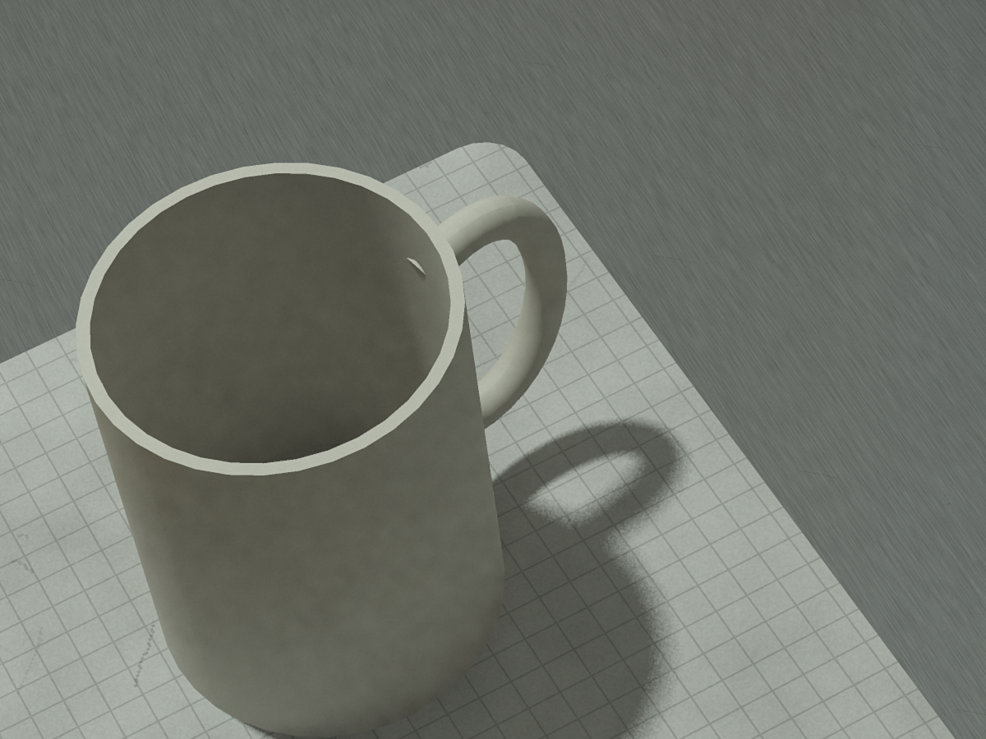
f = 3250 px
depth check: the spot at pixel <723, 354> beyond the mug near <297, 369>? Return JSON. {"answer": true}
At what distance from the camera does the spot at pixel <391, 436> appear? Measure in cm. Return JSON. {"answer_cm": 67.1}
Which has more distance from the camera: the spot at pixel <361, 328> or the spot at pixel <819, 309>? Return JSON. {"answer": "spot at pixel <819, 309>"}
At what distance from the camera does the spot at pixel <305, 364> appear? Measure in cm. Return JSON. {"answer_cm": 77.0}
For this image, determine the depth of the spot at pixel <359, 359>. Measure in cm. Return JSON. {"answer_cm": 76.5}
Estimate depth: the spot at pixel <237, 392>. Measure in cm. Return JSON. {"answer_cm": 77.0}
